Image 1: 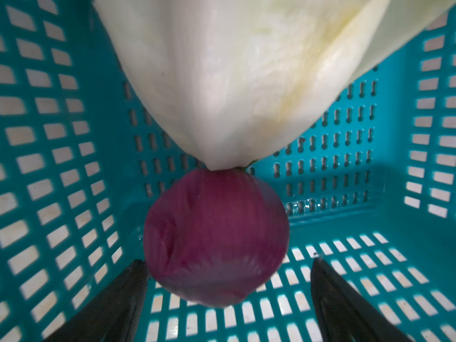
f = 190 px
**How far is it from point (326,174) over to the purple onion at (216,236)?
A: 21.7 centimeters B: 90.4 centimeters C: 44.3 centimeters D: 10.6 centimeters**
D

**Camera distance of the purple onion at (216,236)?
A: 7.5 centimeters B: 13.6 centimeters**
A

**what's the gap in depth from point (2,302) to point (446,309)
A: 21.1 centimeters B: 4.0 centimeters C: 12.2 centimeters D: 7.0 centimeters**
B

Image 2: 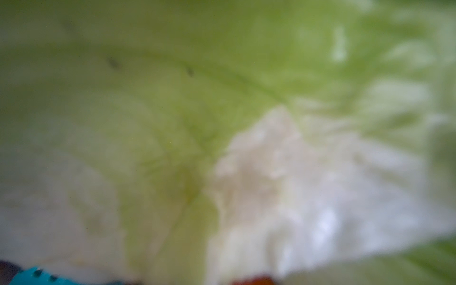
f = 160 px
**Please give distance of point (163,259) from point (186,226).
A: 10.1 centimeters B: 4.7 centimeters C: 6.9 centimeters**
B

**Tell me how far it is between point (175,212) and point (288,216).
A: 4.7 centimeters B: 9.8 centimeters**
B

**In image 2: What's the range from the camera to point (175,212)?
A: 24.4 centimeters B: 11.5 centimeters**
B

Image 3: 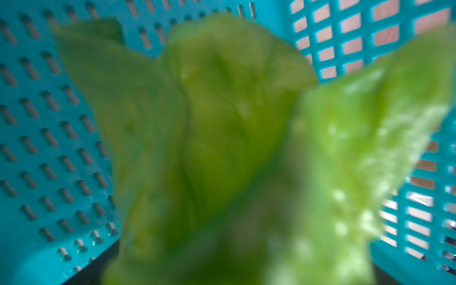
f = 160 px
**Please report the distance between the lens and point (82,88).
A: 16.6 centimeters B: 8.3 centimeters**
B

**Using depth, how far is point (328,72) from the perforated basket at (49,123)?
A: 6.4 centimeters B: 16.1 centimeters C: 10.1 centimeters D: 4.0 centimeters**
B

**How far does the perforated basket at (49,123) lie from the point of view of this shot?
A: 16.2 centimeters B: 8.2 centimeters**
B

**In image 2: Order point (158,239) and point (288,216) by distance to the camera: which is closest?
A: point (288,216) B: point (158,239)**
B

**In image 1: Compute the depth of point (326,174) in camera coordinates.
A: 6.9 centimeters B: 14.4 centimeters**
B

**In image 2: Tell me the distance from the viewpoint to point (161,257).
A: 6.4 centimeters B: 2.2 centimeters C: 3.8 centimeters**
A

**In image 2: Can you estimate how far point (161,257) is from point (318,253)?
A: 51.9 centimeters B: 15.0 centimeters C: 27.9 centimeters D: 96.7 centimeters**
B

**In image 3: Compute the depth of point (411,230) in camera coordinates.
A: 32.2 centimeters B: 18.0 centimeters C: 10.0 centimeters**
C

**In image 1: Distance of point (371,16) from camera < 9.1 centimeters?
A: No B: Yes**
B

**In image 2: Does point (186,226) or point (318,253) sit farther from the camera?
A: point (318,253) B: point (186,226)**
A

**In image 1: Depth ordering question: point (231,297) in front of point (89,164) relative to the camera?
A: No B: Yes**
B

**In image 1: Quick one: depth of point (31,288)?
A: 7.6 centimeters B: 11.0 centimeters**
A

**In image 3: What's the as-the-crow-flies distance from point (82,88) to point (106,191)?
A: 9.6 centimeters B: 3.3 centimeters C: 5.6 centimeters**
C

